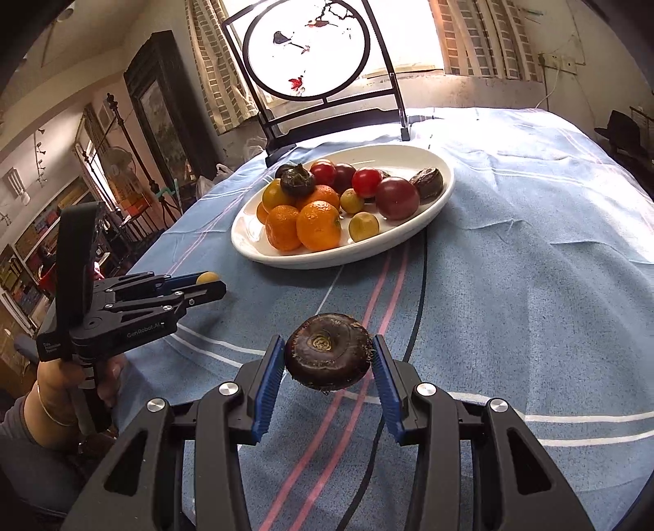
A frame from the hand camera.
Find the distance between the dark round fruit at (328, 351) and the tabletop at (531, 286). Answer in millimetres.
Approx. 144 mm

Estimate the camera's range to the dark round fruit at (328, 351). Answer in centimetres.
Approx. 11.1 cm

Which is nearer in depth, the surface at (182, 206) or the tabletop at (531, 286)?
The tabletop at (531, 286)

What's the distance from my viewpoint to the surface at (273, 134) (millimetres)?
Approx. 584 mm

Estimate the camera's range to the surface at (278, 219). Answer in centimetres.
Approx. 22.3 cm

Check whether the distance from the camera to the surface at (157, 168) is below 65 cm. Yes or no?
No

